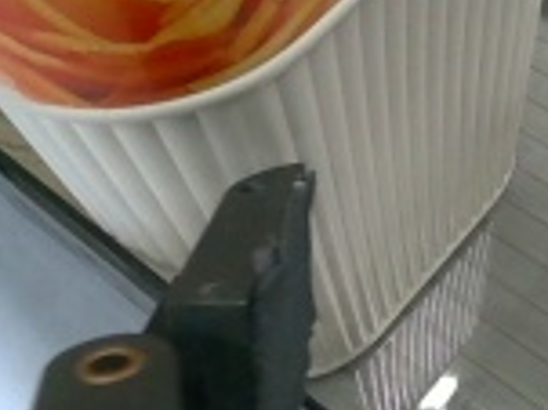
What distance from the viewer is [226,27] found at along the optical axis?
0.273 feet

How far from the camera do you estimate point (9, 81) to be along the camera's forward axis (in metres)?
0.09

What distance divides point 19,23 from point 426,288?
0.14m

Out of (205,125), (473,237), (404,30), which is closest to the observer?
(205,125)

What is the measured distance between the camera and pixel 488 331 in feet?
0.61

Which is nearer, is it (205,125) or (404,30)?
(205,125)

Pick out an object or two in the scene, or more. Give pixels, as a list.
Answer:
- cream bottle (230, 1)

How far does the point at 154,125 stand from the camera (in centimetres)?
9.1

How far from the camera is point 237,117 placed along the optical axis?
0.09 metres

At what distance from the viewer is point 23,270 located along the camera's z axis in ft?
0.72

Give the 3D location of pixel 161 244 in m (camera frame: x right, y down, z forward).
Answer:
(-0.014, 0.005, 0.104)

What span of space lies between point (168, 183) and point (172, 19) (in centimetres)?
1.8

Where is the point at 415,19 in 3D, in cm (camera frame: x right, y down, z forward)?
(2.1, -2.7, 11.2)

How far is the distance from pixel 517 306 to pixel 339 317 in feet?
0.18

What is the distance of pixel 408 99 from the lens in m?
0.12

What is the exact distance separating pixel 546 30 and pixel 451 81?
106mm

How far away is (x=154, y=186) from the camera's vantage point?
0.294 ft
